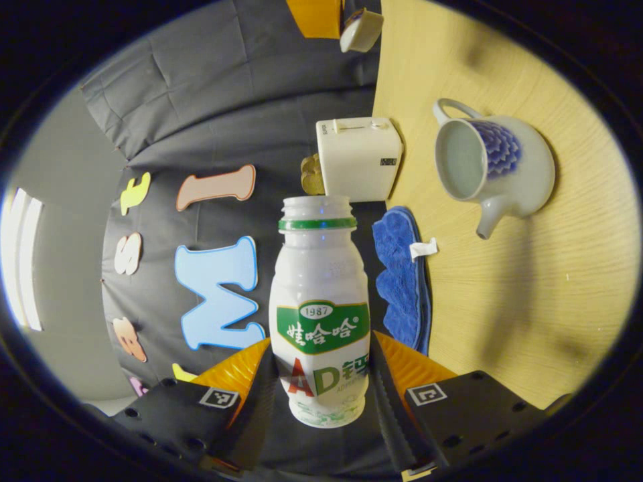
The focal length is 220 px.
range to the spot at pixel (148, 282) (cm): 60.3
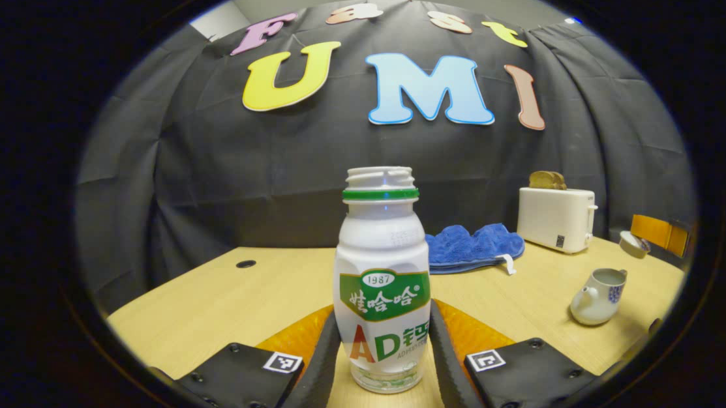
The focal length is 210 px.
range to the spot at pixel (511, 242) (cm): 40.9
